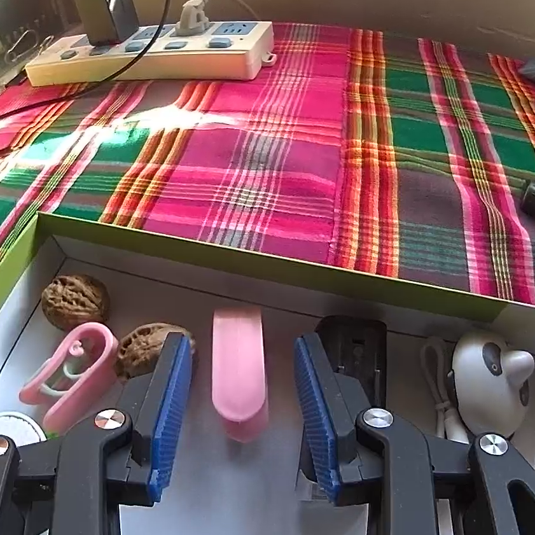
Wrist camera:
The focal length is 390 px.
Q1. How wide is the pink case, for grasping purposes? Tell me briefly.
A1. 18mm wide.

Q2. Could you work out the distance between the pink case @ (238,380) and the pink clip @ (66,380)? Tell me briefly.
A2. Around 72mm, point to point.

